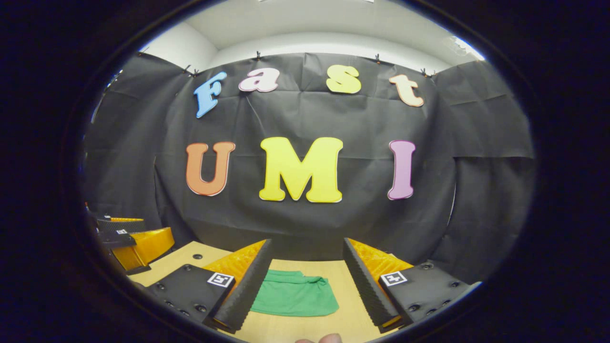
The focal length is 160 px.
What depth would a depth sensor at the camera report for the spot at pixel 331,153?
=> Looks like 63.6 cm.
Please report the distance between the lens and the spot at pixel 350,78.
=> It's roughly 68.9 cm from the lens.
From the spot at pixel 428,221, how far is the spot at pixel 370,146?
=> ~56.6 cm
Depth to the spot at pixel 205,122, please.
=> Somewhere near 65.2 cm.
What's the camera's distance to the spot at pixel 226,197?
=> Approximately 63.5 cm.
So how far away from us is the spot at pixel 428,221 in this picture?
=> Estimated at 59.1 cm.
From where this photo was taken, how far away is the spot at pixel 204,226?
=> 62.4 cm or so.
distance camera the spot at pixel 370,146
=> Roughly 63.7 cm.
